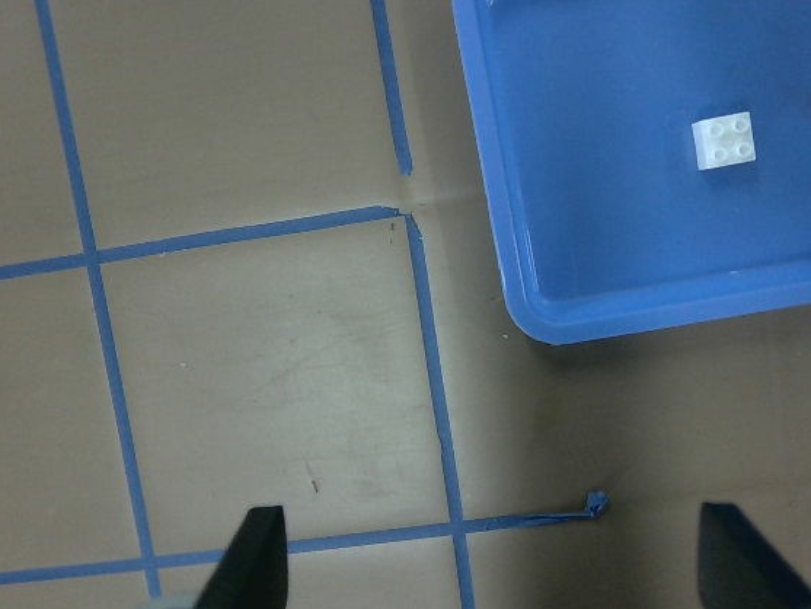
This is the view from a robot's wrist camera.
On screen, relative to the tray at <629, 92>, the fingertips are lower.
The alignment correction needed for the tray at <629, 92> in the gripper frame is 11.6 centimeters to the right and 14.6 centimeters up.
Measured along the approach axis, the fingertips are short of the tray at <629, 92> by 32.1 centimeters.
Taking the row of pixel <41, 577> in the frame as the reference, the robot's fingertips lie above it.
